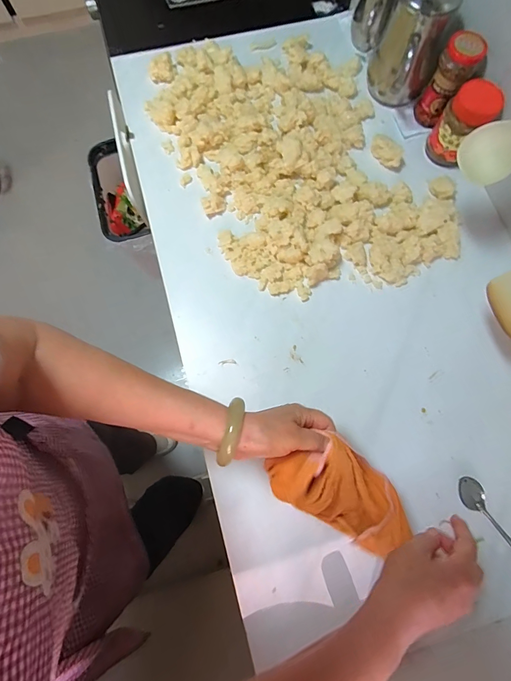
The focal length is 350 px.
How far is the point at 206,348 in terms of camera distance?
1.815 ft

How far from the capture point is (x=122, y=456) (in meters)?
1.115

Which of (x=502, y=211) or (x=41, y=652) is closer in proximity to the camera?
(x=41, y=652)

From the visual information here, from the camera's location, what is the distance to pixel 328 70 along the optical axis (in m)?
0.668

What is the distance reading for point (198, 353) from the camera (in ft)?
1.814

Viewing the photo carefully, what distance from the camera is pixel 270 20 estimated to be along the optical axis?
2.364ft

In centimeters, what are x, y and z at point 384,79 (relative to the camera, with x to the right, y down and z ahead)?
(24.1, -48.5, 65.3)

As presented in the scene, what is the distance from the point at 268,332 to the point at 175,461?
34.58 inches

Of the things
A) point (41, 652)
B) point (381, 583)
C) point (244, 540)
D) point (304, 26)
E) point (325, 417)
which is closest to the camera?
point (41, 652)

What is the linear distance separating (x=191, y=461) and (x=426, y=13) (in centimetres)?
127.4

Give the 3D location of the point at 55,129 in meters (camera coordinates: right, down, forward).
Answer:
(-0.920, -0.973, 1.616)

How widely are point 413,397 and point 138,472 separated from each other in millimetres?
994

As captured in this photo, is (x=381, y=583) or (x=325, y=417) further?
(x=325, y=417)

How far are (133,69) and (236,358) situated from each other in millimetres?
614

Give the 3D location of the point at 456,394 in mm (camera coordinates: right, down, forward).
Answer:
(311, 83, 543)

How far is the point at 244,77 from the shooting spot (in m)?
0.666

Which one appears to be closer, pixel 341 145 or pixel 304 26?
pixel 341 145

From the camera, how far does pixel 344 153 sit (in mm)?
629

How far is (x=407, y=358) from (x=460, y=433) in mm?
134

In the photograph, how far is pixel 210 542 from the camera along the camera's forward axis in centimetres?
114.3

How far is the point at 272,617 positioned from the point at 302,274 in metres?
0.492

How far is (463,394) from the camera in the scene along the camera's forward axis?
0.544m

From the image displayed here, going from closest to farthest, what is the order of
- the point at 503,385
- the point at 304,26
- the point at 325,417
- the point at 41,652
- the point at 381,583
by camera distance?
the point at 41,652 < the point at 381,583 < the point at 325,417 < the point at 503,385 < the point at 304,26
